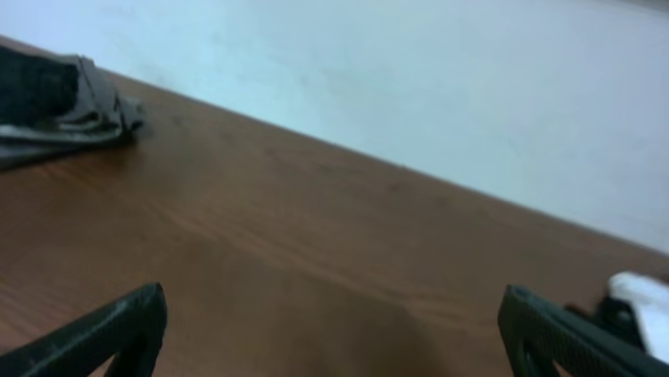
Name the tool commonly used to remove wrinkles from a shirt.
an iron

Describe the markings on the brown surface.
It has faint, wood-like streaks running across it.

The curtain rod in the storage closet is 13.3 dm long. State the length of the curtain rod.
13.3 dm

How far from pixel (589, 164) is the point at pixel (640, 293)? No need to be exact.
23 cm

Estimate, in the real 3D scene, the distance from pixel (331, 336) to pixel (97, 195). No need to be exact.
36 cm

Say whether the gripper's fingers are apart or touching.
apart

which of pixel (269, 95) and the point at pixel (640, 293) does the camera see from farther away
pixel (269, 95)

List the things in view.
brown surface, pale wall, dark and grey fabric bundle, white and black item, two black gripper fingers

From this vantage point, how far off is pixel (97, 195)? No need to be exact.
46 cm

